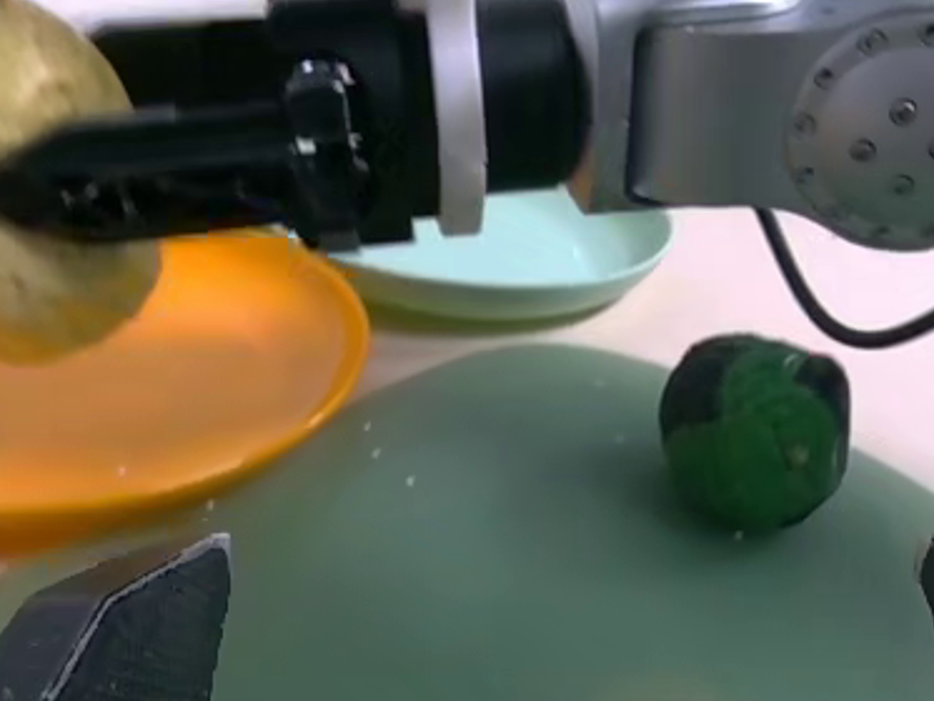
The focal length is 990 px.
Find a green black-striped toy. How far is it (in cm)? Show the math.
Location: (759, 426)
Endpoints: (753, 334), (753, 534)
Apparent span = 534 - 334 = 200 px
Real span: about 5.7 cm
Depth = focal length * real span / apparent span = 990 * 5.7 / 200 = 28.2 cm
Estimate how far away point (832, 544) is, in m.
0.292
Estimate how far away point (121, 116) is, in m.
0.205
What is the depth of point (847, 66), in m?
0.205
